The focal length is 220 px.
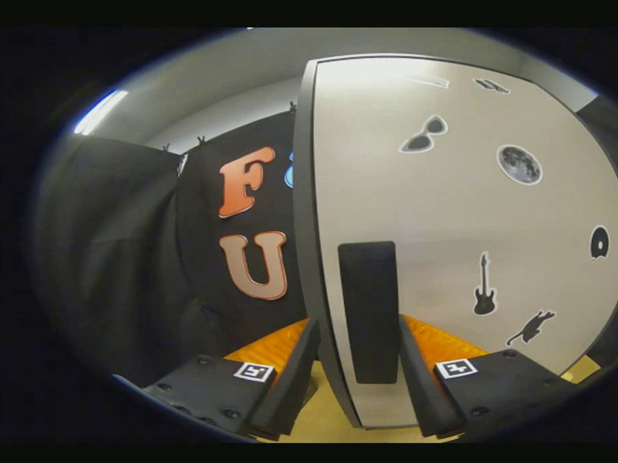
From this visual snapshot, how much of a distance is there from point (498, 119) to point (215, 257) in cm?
96.9

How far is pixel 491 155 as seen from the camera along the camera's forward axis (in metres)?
0.11

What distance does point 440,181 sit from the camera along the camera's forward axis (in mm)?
129

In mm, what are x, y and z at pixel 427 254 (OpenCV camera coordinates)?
(78, 17, 131)

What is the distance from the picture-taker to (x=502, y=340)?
0.11 m

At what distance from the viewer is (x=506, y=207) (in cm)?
11.1

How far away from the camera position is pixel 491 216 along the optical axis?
115 millimetres

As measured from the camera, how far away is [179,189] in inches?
43.37

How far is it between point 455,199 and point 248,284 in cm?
78.2

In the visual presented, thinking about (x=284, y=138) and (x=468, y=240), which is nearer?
(x=468, y=240)

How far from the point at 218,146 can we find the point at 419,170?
119.7 centimetres

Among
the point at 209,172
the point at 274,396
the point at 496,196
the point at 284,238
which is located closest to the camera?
the point at 274,396

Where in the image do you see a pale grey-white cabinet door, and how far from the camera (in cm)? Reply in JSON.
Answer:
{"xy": [459, 215], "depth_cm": 12.4}

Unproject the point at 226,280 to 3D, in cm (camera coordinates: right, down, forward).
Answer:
(-34.5, 21.9, 84.6)

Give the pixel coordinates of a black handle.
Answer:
[369,311]

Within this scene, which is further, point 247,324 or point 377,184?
point 247,324

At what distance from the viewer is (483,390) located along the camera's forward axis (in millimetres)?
39

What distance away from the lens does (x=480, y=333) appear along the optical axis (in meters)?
0.12

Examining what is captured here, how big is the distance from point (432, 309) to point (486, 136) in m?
0.16
